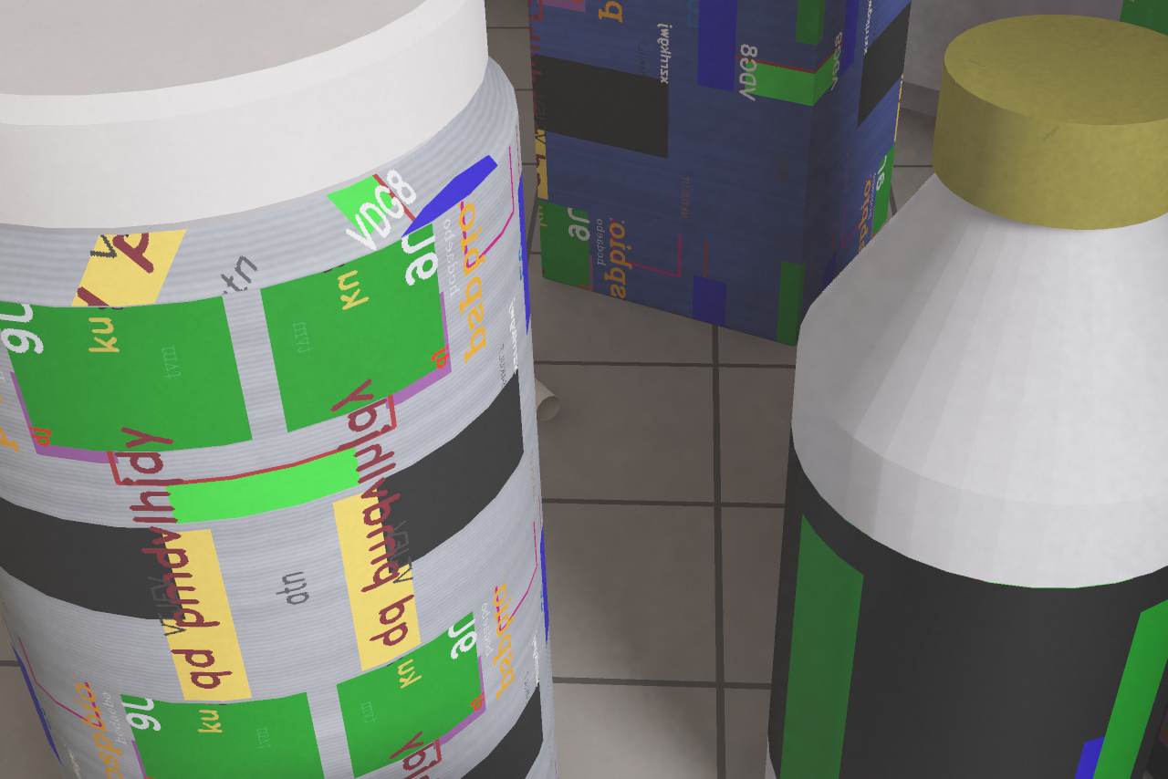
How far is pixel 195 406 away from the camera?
150mm

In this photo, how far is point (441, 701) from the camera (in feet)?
0.63

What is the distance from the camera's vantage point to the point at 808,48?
31.1 centimetres

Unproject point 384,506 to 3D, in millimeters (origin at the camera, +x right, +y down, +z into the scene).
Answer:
(-23, 14, 168)

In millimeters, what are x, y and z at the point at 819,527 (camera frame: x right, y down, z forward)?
(32, 19, 195)

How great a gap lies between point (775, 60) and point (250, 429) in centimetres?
19.6

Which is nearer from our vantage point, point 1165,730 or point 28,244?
point 28,244

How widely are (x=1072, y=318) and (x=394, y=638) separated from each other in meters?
0.09

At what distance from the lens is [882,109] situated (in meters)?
0.37

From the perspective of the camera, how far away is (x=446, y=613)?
0.604 feet

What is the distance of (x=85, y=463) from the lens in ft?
0.51

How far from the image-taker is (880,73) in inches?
14.13

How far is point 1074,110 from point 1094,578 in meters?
0.06

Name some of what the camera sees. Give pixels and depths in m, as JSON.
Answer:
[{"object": "bottle", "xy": [991, 438], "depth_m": 0.170}]

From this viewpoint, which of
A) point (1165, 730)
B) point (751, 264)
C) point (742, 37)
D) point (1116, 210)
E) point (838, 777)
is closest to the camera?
point (1116, 210)

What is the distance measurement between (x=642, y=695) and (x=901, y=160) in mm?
221

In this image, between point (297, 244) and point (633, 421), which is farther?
point (633, 421)

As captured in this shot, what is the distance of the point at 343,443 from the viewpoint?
15.9cm
